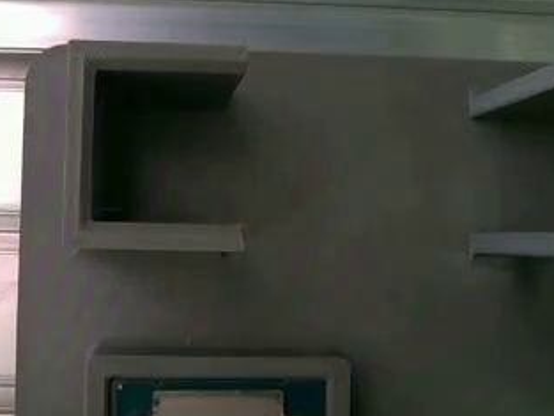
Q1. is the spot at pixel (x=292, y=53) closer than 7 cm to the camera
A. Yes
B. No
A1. B. No

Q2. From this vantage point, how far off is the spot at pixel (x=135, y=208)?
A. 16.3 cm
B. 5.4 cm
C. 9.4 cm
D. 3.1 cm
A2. A. 16.3 cm

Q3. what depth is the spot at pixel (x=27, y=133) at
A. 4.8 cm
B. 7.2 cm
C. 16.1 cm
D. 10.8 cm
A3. C. 16.1 cm

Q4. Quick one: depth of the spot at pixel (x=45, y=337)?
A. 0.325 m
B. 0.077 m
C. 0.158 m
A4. C. 0.158 m

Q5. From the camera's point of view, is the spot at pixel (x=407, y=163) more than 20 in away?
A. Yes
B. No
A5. B. No

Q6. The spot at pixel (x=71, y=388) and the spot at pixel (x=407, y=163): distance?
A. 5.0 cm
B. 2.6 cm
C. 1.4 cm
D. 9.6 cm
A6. D. 9.6 cm

